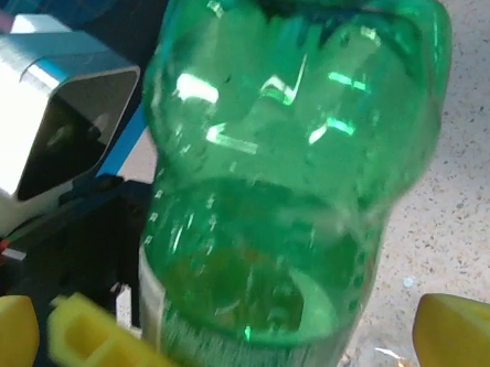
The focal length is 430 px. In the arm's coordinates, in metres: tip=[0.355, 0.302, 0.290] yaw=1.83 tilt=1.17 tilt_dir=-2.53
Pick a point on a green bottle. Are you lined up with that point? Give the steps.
Green bottle: pixel (294, 131)
Going straight down, the gripper lands at: (237, 321)
Gap right in the picture ≈ 0.031 m
Gap up in the picture ≈ 0.025 m
Picture right, in the arm's axes = (cos(yaw), sin(yaw)) = (cos(1.83), sin(1.83)) = (-0.256, 0.967)
Picture up, in the arm's axes = (-sin(yaw), cos(yaw)) = (-0.967, -0.256)
Move = gap right · picture right + gap up · picture up = 0.031 · (-0.256, 0.967) + 0.025 · (-0.967, -0.256) = (-0.032, 0.024) m
Target = tip + move = (0.355, 0.302) + (-0.032, 0.024) = (0.323, 0.326) m
Length of the move = √((-0.032)² + 0.024²) = 0.040 m
Lined up (within 0.02 m)? 0.040 ≥ 0.02, so no
